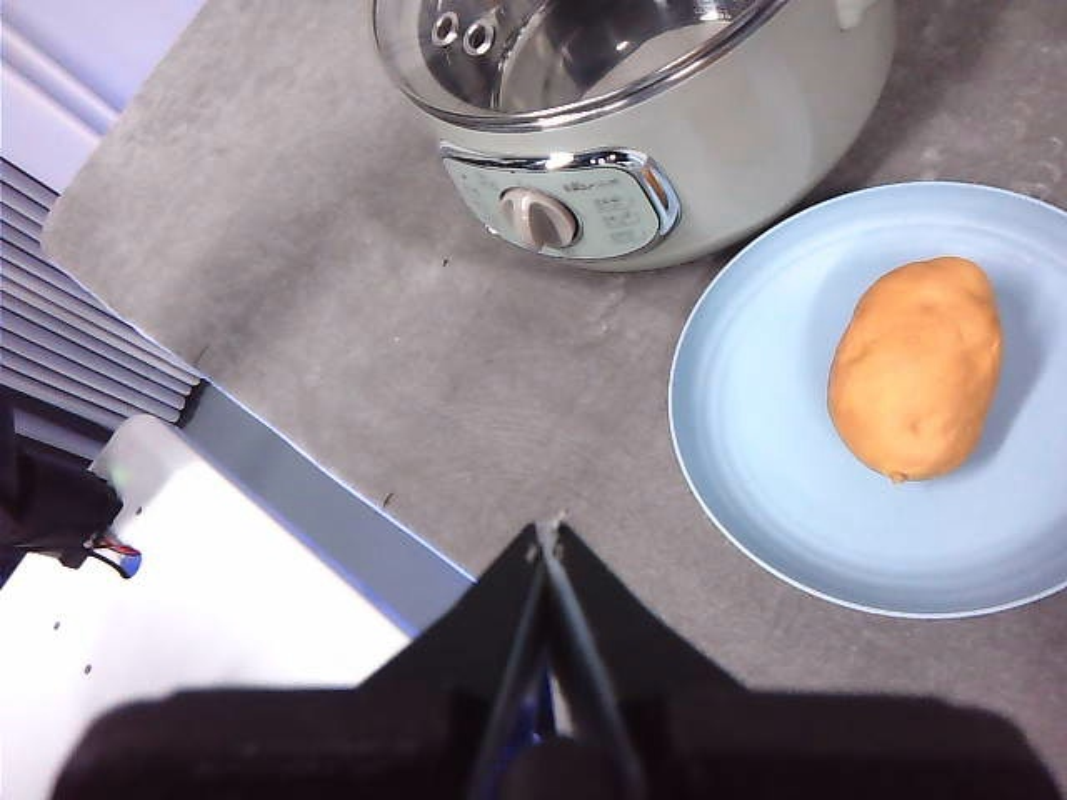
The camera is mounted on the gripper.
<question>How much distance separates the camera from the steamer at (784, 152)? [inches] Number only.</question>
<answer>13.5</answer>
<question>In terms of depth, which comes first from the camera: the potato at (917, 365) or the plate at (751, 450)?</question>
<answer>potato</answer>
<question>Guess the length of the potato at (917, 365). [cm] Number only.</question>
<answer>9.3</answer>
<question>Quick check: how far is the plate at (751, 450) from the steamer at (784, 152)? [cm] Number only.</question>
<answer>13.9</answer>
